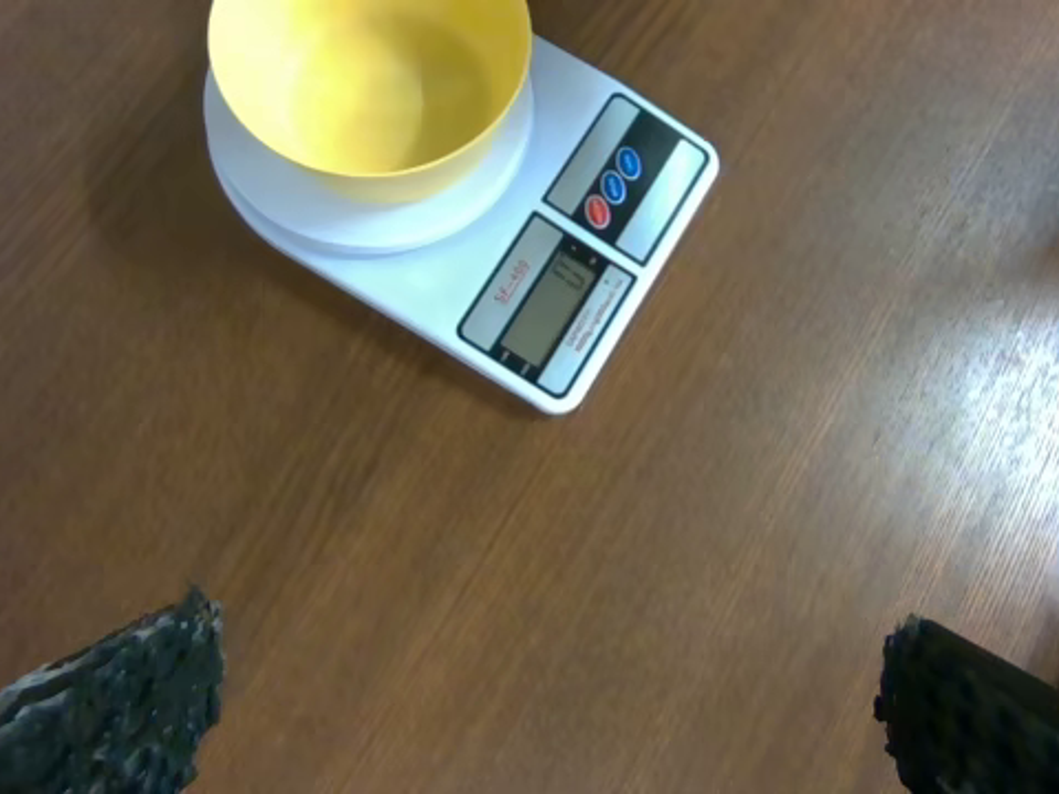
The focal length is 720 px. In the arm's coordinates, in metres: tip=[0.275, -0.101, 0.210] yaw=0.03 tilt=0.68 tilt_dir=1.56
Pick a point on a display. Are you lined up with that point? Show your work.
Display: pixel (565, 283)
Where the gripper would land, going straight down: (544, 586)
Offset right in the picture ≈ 0.008 m
Offset up in the picture ≈ 0.132 m
Picture right, in the arm's axes = (cos(yaw), sin(yaw)) = (cos(0.03), sin(0.03)) = (1.000, 0.030)
Picture up, in the arm's axes = (-sin(yaw), cos(yaw)) = (-0.030, 1.000)
Move = offset right × picture right + offset up × picture up = 0.008 × (1.000, 0.030) + 0.132 × (-0.030, 1.000) = (0.004, 0.132) m
Target = tip + move = (0.275, -0.101) + (0.004, 0.132) = (0.279, 0.031) m
Distance to move = √(0.004² + 0.132²) = 0.132 m
Lined up (within 0.02 m)? 0.132 ≥ 0.02, so no
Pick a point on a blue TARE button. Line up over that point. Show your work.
Blue TARE button: pixel (629, 162)
Where the gripper would land, going straight down: (544, 586)
Offset right in the picture ≈ 0.037 m
Offset up in the picture ≈ 0.193 m
Picture right, in the arm's axes = (cos(yaw), sin(yaw)) = (cos(0.03), sin(0.03)) = (1.000, 0.030)
Picture up, in the arm's axes = (-sin(yaw), cos(yaw)) = (-0.030, 1.000)
Move = offset right × picture right + offset up × picture up = 0.037 × (1.000, 0.030) + 0.193 × (-0.030, 1.000) = (0.031, 0.194) m
Target = tip + move = (0.275, -0.101) + (0.031, 0.194) = (0.306, 0.093) m
Distance to move = √(0.031² + 0.194²) = 0.196 m
Lined up already (within 0.02 m)? 0.196 ≥ 0.02, so no
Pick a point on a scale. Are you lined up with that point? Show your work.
Scale: pixel (510, 265)
Where the gripper would land, going straight down: (544, 586)
Offset right in the picture ≈ -0.017 m
Offset up in the picture ≈ 0.139 m
Picture right, in the arm's axes = (cos(yaw), sin(yaw)) = (cos(0.03), sin(0.03)) = (1.000, 0.030)
Picture up, in the arm's axes = (-sin(yaw), cos(yaw)) = (-0.030, 1.000)
Move = offset right × picture right + offset up × picture up = -0.017 × (1.000, 0.030) + 0.139 × (-0.030, 1.000) = (-0.021, 0.138) m
Target = tip + move = (0.275, -0.101) + (-0.021, 0.138) = (0.254, 0.037) m
Distance to move = √((-0.021)² + 0.138²) = 0.140 m
Lined up (within 0.02 m)? 0.140 ≥ 0.02, so no
